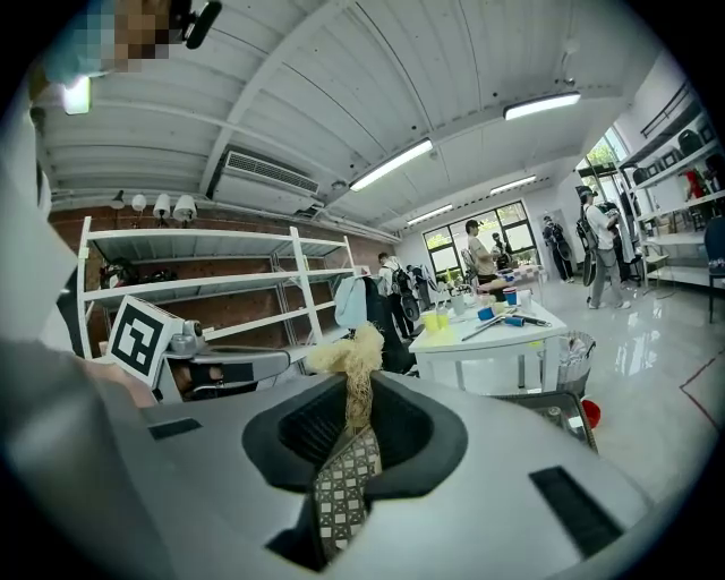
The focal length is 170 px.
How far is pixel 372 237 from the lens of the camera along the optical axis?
4458 mm

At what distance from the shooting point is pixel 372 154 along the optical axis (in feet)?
6.891

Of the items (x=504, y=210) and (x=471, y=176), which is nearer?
(x=471, y=176)

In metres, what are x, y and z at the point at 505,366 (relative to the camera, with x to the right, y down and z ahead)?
(1.369, 0.765, 1.234)

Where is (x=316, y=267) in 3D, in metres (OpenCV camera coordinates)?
(-0.764, -0.306, 2.891)

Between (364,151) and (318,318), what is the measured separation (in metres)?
2.567

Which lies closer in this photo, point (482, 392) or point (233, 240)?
point (482, 392)

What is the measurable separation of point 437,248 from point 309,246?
4072 millimetres

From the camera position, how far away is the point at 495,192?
3.056 meters

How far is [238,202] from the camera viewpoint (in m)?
1.829

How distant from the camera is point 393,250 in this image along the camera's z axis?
5.712 meters

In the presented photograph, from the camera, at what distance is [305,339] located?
7.666 feet

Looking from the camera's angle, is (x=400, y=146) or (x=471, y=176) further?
(x=471, y=176)

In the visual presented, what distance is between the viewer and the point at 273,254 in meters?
2.216

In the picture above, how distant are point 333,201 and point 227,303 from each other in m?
2.275

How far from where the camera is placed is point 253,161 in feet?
4.578

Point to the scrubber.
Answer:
(351, 352)

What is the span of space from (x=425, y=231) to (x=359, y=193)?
9.268ft
